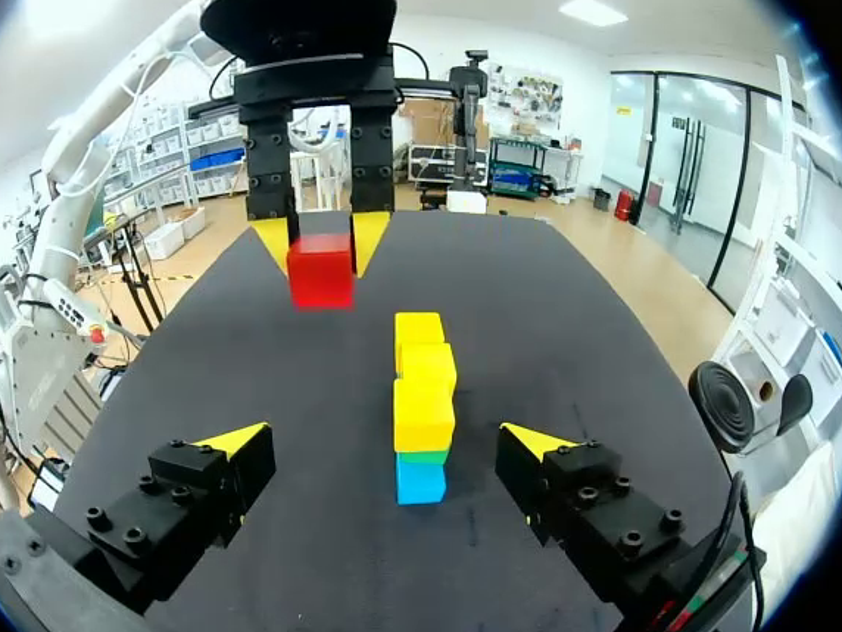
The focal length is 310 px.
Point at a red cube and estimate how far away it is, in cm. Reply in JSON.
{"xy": [320, 257], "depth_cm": 14.4}
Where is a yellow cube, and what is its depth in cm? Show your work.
Position in the image: (424, 417)
Opposite edges: (393, 415), (454, 415)
Size in the image = 454 - 393 = 61 px
Physical size ≈ 3.0 cm
Distance = focal length · physical size / size in the image = 310 · 3.0 / 61 = 15.2 cm
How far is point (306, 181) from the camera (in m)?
3.75
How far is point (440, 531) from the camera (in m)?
0.17
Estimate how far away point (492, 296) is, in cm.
39.5
